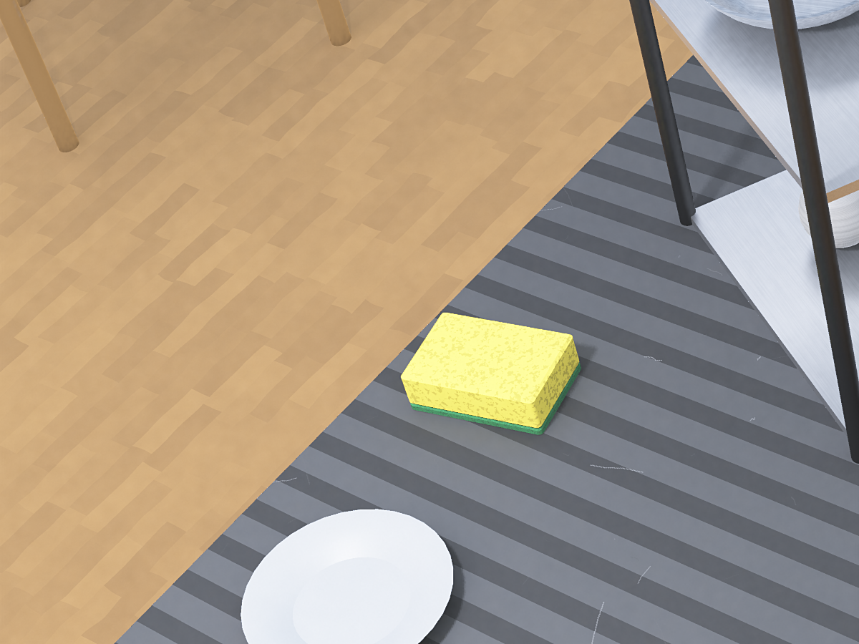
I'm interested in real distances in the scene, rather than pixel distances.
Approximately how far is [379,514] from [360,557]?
3.2 centimetres

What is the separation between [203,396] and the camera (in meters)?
2.661

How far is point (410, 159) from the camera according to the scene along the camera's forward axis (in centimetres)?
288.2

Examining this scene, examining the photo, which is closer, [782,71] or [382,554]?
[782,71]

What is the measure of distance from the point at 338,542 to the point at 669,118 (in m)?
0.384

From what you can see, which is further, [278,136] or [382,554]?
[278,136]

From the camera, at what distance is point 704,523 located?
5.036ft

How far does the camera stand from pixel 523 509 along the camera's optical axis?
1583mm

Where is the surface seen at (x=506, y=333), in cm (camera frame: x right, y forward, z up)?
(5.4, 166.2, -0.8)

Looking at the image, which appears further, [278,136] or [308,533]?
[278,136]

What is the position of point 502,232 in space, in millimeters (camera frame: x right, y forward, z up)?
(84, 2741, 103)

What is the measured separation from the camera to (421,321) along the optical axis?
2663 millimetres

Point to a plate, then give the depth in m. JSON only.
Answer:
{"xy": [350, 582], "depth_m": 1.567}

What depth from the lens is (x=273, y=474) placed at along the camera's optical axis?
2542 millimetres

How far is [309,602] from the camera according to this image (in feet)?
5.129

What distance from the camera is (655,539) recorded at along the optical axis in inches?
60.44

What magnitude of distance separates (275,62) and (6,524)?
0.804 metres

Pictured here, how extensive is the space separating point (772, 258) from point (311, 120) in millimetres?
1375
